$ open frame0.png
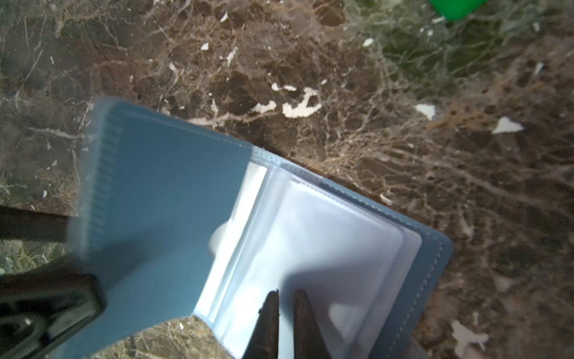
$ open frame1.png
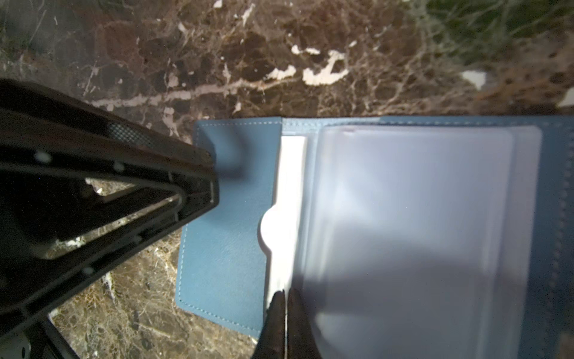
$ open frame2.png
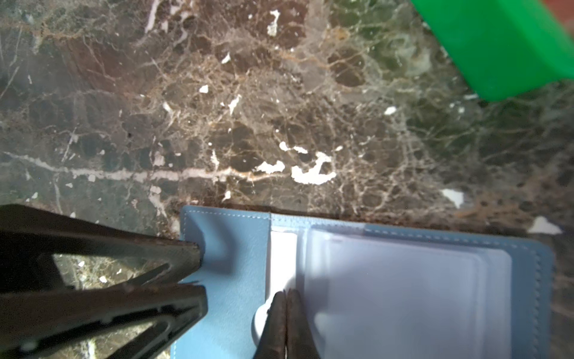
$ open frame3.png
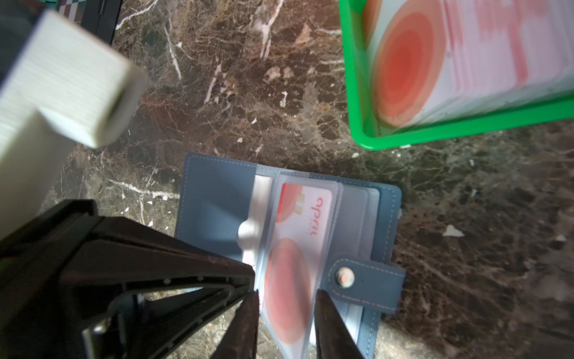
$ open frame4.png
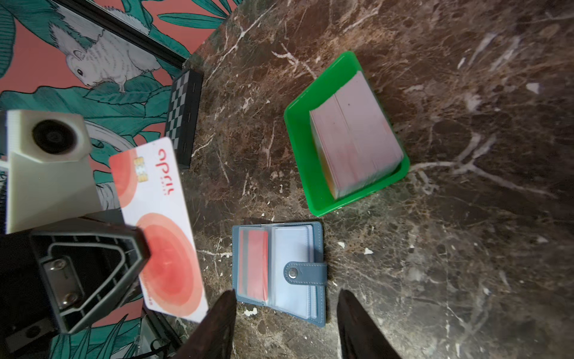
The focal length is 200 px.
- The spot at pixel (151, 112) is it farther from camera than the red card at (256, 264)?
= yes
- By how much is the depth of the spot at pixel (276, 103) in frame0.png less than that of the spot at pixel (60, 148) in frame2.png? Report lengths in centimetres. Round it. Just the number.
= 5
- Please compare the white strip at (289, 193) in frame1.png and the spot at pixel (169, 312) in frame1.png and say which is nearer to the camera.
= white strip at (289, 193) in frame1.png
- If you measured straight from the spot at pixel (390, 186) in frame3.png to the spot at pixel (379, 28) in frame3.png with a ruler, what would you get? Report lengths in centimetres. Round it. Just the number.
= 9
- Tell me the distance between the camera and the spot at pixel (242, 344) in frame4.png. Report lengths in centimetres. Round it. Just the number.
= 31
